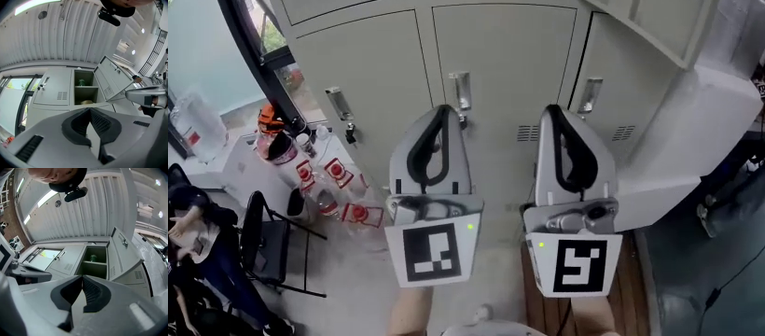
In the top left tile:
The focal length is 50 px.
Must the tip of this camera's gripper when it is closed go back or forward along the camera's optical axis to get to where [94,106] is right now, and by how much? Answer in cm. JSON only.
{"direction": "forward", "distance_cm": 21.0}

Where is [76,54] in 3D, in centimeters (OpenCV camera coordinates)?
(-24.6, -89.5, 137.2)

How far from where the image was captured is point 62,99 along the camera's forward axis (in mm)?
318

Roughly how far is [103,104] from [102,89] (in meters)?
0.154

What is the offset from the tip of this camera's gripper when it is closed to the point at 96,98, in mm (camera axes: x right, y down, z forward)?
(129, 113, 439)

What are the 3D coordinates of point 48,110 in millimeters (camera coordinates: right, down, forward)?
(-217, 157, 253)

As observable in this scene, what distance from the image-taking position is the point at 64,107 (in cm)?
28.4

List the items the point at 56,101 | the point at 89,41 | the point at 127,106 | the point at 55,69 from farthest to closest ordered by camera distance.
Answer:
the point at 89,41, the point at 55,69, the point at 127,106, the point at 56,101

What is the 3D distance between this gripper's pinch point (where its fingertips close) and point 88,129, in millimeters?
226

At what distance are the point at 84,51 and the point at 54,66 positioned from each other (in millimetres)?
981

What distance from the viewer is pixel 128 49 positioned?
9.492 feet

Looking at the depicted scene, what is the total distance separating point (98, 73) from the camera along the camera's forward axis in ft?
1.758

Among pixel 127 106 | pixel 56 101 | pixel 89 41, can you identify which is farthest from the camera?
pixel 89 41

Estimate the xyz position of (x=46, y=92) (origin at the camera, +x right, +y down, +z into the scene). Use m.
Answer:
(-0.285, 0.059, 0.328)

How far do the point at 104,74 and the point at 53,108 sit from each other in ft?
1.592

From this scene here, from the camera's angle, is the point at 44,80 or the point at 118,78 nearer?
the point at 118,78

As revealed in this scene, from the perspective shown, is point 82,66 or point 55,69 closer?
point 55,69

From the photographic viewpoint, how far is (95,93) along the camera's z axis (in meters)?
0.568

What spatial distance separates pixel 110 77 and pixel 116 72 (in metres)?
0.064

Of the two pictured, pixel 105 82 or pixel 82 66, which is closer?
pixel 105 82

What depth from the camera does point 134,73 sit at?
3254 millimetres

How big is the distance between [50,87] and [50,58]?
4.939ft

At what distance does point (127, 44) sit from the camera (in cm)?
248.7

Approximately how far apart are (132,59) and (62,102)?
6.514 meters

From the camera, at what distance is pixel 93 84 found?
2.109ft

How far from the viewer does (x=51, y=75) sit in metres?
0.452

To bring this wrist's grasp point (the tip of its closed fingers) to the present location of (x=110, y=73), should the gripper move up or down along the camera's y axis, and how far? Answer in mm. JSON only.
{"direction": "up", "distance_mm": 146}
